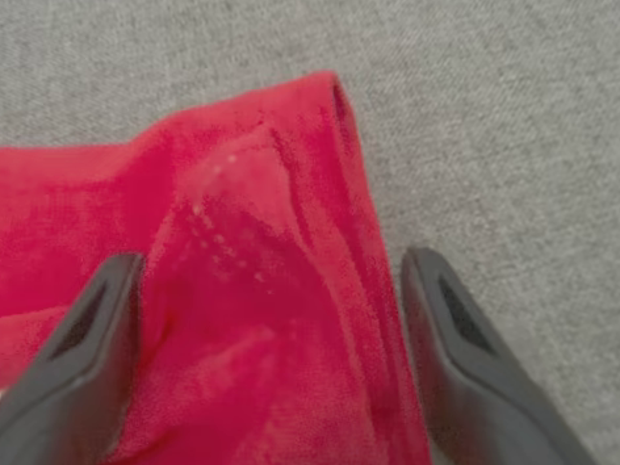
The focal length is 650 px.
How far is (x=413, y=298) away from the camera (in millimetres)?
92

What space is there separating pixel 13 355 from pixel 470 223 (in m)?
0.07

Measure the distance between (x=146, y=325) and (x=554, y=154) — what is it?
0.236 ft

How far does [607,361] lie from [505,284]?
0.02m

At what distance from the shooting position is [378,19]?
5.07 inches

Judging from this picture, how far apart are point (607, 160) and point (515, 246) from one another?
2.2 centimetres

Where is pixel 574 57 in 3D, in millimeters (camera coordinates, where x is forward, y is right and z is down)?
(117, 48, -32)

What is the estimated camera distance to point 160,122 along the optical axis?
0.12 meters

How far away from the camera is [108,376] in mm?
87

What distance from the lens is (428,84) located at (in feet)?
0.39

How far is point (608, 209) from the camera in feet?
0.33

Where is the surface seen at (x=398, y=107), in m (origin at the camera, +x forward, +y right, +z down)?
(0.116, 0.016, -0.023)

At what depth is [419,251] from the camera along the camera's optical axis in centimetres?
9.6

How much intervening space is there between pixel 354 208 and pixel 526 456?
0.05m

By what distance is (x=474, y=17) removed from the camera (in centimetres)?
12.5

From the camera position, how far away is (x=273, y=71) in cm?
12.4

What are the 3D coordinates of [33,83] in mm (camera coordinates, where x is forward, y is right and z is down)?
(132, -58, -31)

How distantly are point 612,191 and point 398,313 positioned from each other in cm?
4.0
